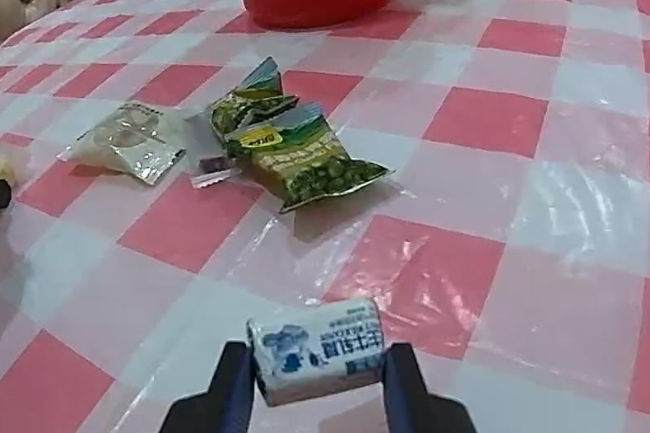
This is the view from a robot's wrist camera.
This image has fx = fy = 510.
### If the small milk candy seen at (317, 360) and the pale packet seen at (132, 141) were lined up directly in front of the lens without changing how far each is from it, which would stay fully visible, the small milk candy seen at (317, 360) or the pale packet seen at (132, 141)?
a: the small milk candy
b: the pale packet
a: the small milk candy

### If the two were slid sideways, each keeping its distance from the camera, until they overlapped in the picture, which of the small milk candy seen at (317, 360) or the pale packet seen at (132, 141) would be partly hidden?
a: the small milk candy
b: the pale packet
b: the pale packet

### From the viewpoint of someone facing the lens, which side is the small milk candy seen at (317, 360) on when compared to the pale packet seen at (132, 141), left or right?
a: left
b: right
a: left

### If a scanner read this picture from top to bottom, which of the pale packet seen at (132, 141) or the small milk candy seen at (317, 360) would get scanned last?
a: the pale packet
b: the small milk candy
b: the small milk candy

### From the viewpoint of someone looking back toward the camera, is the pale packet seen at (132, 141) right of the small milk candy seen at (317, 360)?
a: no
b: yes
b: yes

